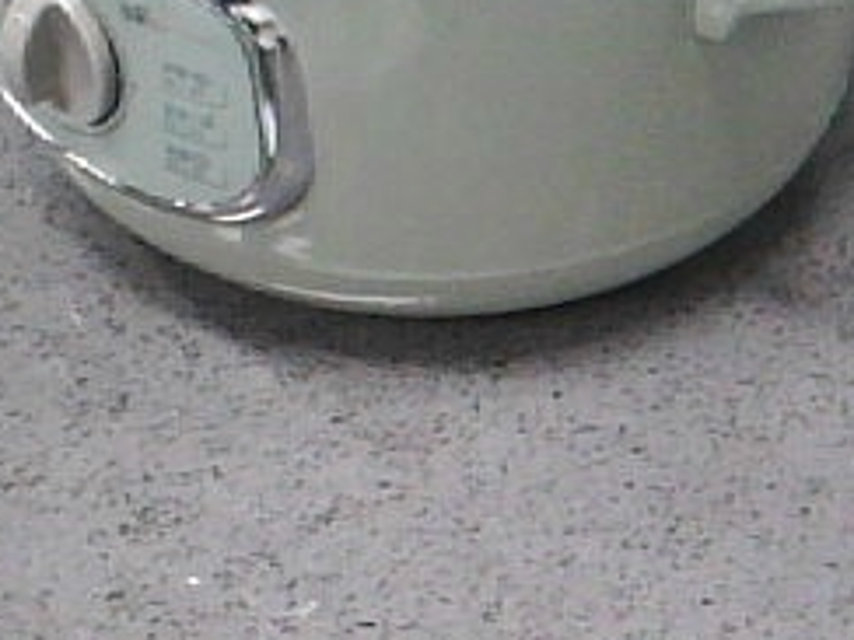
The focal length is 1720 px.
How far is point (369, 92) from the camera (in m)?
0.384
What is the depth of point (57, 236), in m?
0.486
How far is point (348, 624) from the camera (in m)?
0.394
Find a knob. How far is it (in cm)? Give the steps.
Location: (54, 61)
Endpoints: (1, 1), (110, 110)
Size in the image = √((110 - 1)² + (110 - 1)²) = 154 px
True size ≈ 3.7 cm
Depth = focal length × true size / size in the image = 1720 × 3.7 / 154 = 41.3 cm
